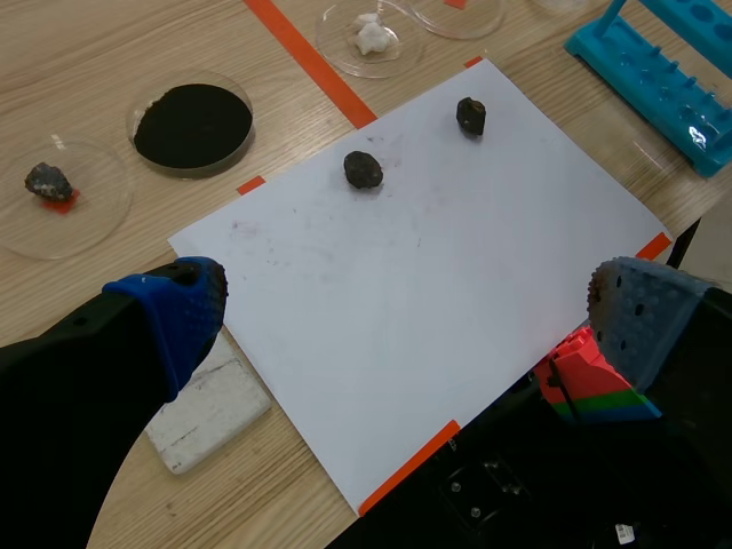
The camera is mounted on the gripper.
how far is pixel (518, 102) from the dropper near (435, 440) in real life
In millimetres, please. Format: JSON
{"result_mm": null}
